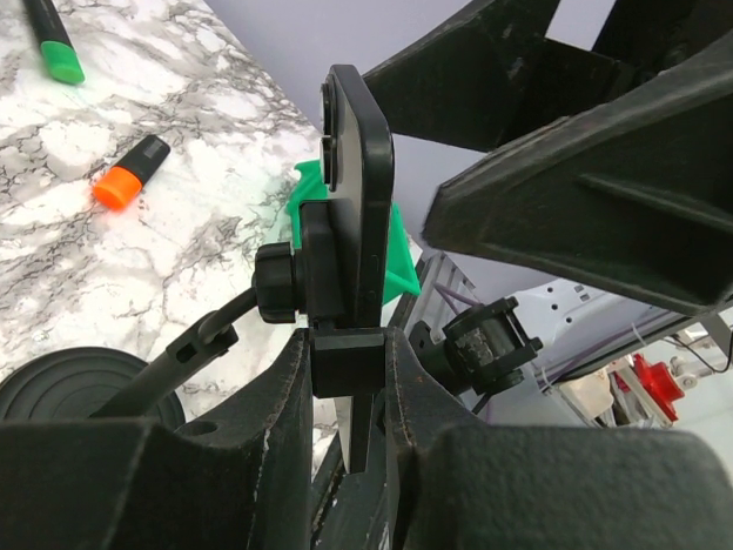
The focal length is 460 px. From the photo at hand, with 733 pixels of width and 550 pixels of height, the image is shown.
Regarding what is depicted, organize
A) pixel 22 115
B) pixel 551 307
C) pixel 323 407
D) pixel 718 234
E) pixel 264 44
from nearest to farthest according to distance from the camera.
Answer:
pixel 323 407
pixel 718 234
pixel 22 115
pixel 551 307
pixel 264 44

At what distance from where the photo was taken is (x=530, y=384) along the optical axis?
77.7 centimetres

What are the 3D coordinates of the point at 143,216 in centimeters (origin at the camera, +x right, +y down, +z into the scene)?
(-19.0, -5.0, 39.5)

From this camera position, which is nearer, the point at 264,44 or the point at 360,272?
the point at 360,272

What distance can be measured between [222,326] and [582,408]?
843 mm

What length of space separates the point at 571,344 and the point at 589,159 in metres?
0.764

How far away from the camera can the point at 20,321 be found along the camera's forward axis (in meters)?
0.284

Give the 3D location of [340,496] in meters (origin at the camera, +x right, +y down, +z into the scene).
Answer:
(-0.006, 0.052, 0.107)

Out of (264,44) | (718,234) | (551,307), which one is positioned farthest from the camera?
(264,44)

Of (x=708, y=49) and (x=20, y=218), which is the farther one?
(x=20, y=218)

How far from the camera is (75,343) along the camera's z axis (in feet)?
0.983

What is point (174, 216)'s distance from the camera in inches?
16.49

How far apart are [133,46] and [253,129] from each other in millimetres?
154

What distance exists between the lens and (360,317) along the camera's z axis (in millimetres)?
132

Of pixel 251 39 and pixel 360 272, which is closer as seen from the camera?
pixel 360 272

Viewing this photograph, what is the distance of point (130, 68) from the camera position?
48.7cm

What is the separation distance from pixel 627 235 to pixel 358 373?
74 mm

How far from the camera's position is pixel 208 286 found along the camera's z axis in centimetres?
40.4

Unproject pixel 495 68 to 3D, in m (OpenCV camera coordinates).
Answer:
(0.052, -0.083, 0.184)

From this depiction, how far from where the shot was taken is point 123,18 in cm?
52.6

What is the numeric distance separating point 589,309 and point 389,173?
400 millimetres

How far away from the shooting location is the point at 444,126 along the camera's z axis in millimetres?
193

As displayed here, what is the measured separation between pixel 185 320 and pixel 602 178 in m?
0.336
